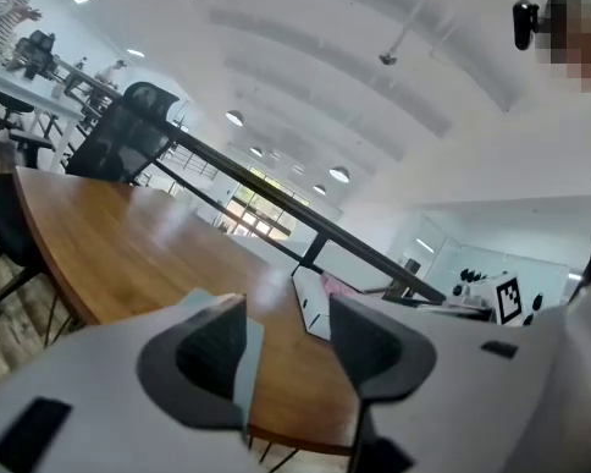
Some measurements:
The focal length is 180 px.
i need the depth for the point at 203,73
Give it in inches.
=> 125.6 inches
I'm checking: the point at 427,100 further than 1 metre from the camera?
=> yes
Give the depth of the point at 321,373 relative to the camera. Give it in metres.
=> 0.331 metres
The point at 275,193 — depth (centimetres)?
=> 84.8 centimetres
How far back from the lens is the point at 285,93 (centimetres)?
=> 371.9 centimetres
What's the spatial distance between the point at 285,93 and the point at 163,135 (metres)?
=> 4.371 metres
